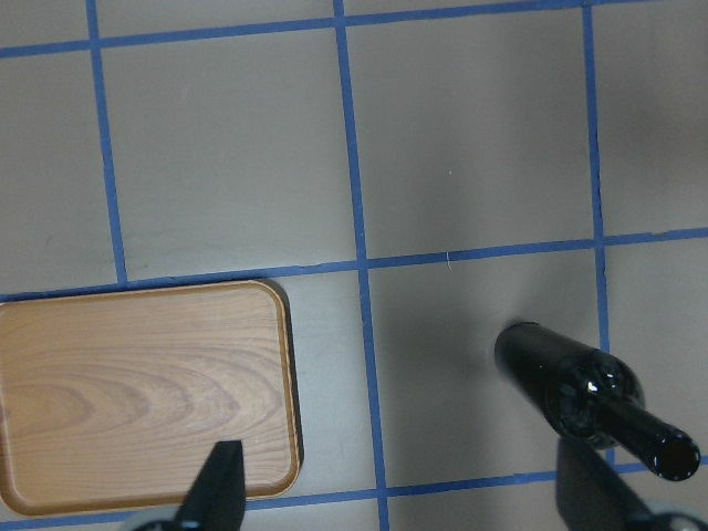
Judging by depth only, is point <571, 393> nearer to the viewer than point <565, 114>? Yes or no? Yes.
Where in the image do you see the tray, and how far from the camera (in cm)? <145, 392>, 52cm
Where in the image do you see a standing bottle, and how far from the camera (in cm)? <592, 392>, 35cm
